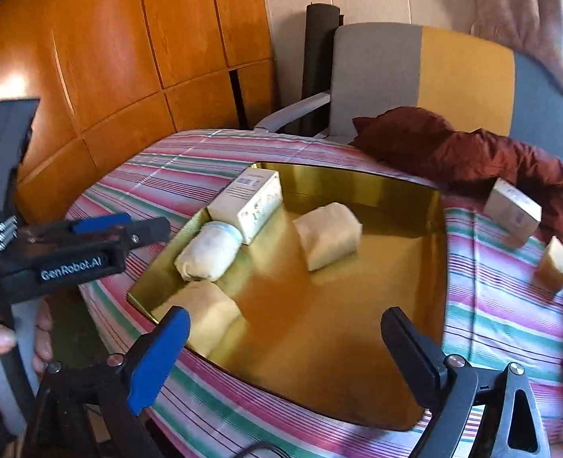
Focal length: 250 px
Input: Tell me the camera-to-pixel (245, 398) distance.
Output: 17.2 cm.
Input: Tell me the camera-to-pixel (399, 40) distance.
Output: 65.2 cm.
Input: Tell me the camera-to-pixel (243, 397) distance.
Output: 17.3 cm.
